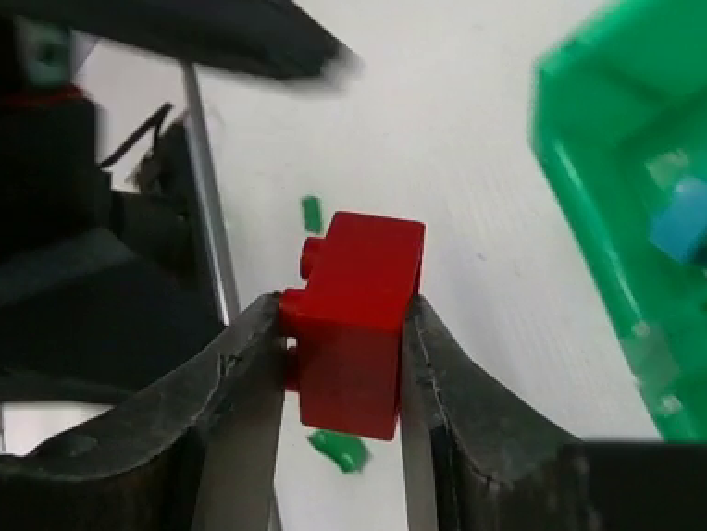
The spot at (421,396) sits 3.6 inches from the camera.
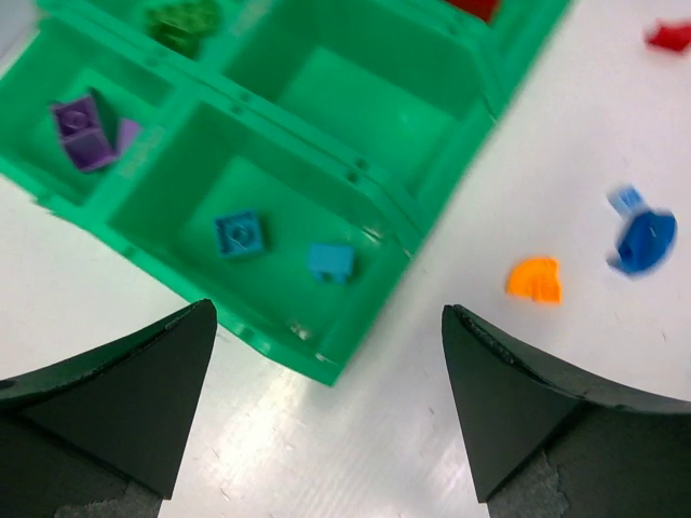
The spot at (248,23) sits 11.1 inches from the camera.
